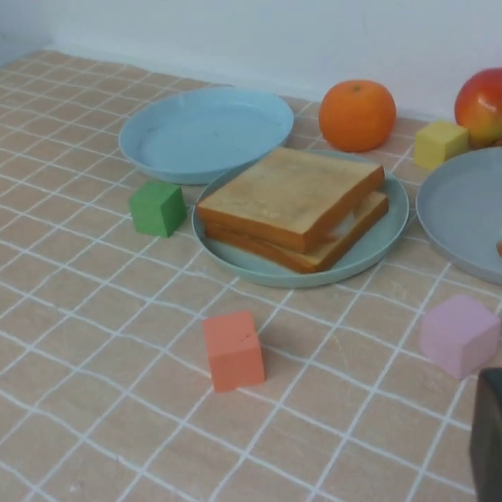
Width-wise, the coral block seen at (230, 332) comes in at 3.4 centimeters.
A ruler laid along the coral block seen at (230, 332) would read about 4.8 centimeters.
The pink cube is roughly 5.2 centimeters across.
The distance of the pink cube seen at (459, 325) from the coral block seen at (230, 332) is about 14.7 centimeters.
